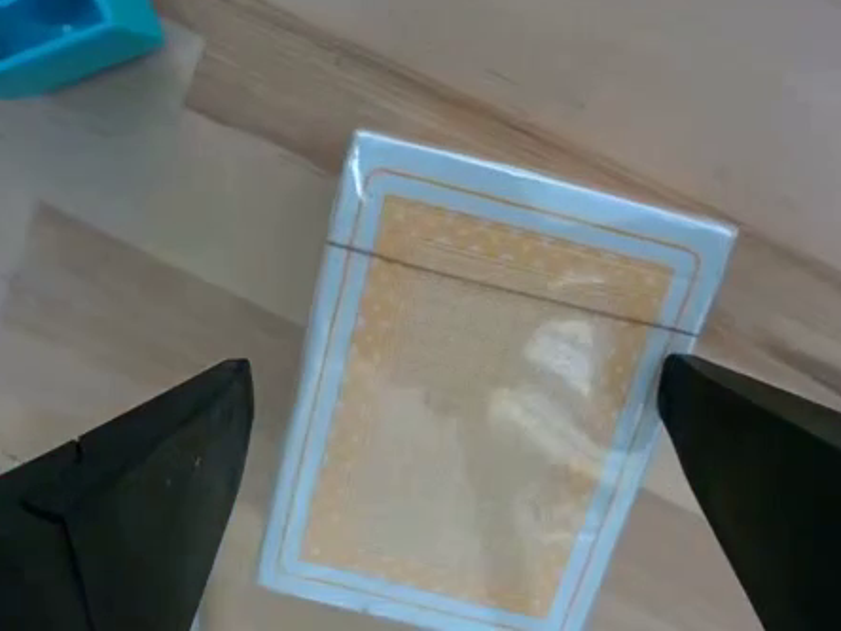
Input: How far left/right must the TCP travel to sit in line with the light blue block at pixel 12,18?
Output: left: 69 mm
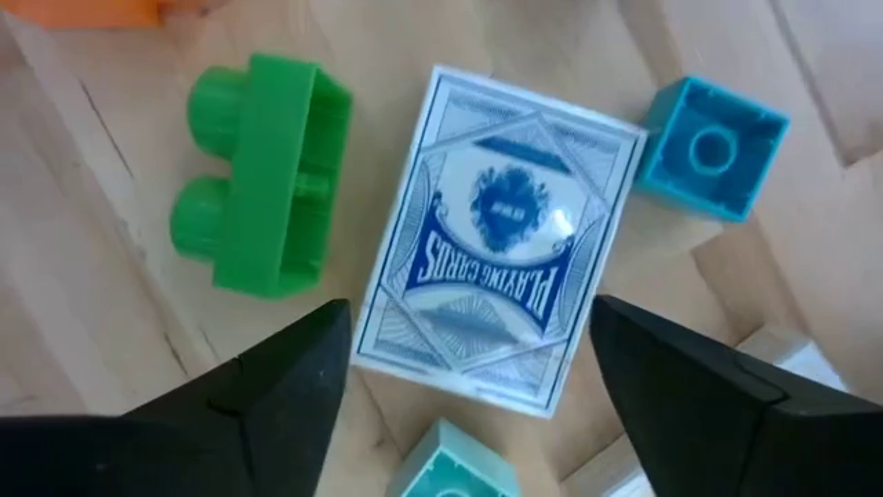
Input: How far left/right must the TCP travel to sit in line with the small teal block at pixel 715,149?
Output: right: 67 mm
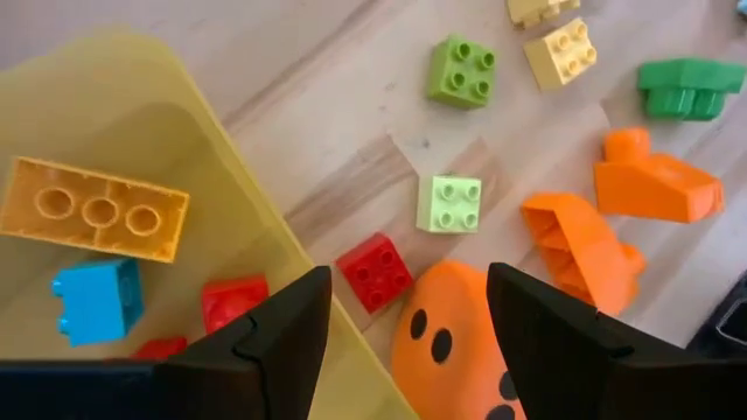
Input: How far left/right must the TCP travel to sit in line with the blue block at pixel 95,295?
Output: left: 126 mm
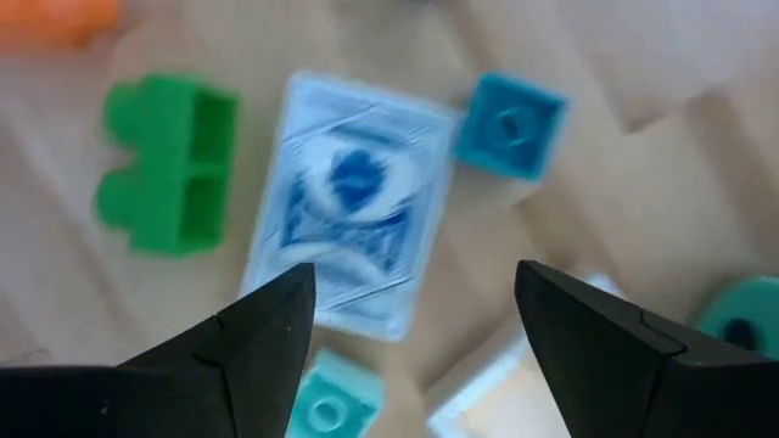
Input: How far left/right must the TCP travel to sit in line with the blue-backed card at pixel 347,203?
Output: left: 26 mm
